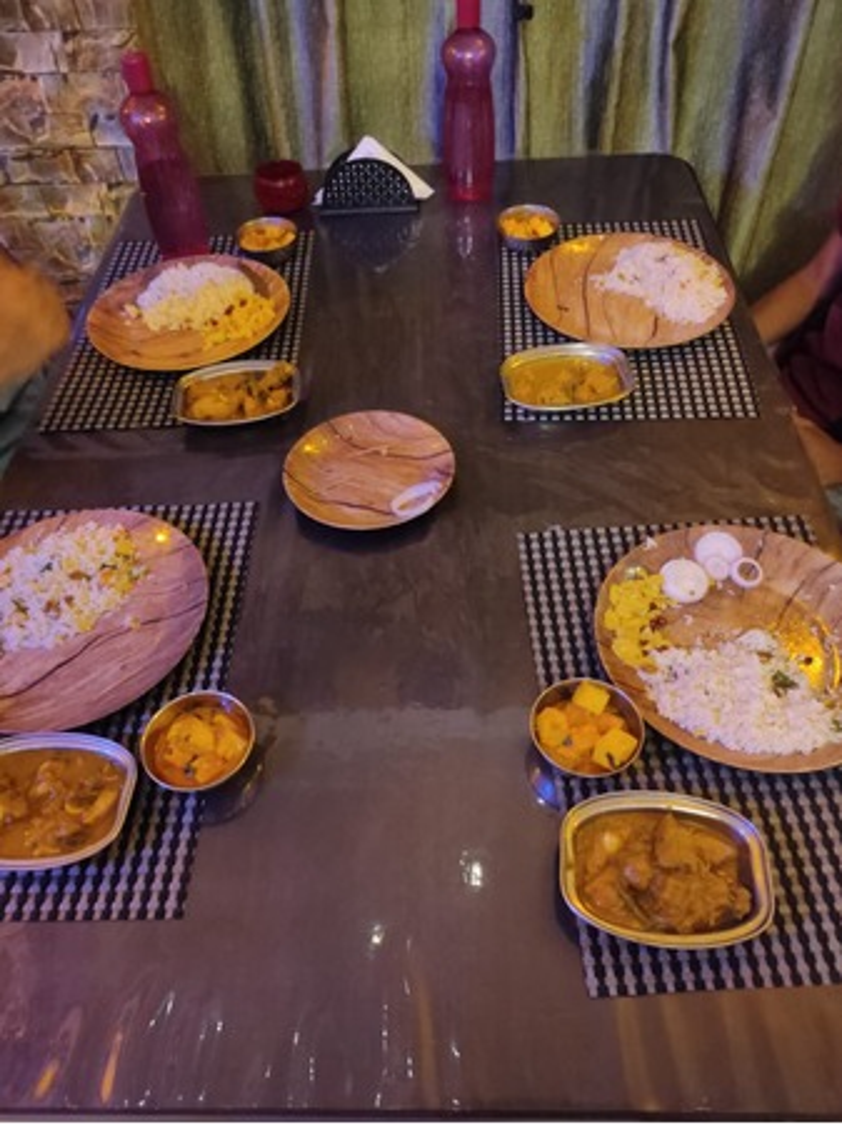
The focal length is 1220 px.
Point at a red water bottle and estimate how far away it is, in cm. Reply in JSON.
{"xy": [161, 163], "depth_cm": 158.9}
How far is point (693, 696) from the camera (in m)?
1.111
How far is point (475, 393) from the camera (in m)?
1.430
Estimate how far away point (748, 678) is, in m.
1.120
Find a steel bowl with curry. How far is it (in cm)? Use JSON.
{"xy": [236, 393], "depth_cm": 142.2}
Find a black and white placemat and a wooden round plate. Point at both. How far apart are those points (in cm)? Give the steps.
Black and white placemat: pixel (153, 388), depth: about 146.1 cm
Wooden round plate: pixel (610, 308), depth: about 149.3 cm
Offset across the image: about 56.0 cm
Depth offset = 149.3 - 146.1 = 3.2 cm
Straight-line distance = sqrt(offset across the image^2 + depth offset^2) = sqrt(56.0^2 + 3.2^2) = 56.1 cm
